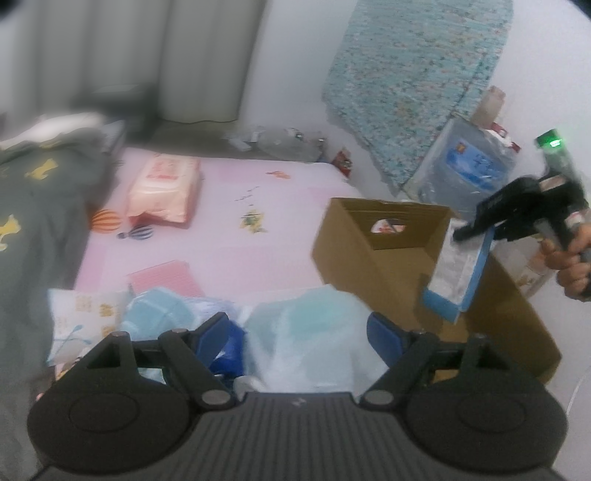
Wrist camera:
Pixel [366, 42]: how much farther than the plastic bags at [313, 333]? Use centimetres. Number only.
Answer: 114
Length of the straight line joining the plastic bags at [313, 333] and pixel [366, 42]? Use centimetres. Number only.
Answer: 187
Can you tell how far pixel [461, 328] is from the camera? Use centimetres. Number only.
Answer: 42
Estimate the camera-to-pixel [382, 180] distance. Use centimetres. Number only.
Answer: 149
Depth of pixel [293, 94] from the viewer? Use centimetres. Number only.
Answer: 191
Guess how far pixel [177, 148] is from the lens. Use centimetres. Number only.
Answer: 163
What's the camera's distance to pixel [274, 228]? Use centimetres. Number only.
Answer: 49
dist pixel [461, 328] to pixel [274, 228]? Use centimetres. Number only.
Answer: 39
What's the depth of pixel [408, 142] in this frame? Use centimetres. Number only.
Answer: 124
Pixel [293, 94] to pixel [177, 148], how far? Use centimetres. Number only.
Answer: 98
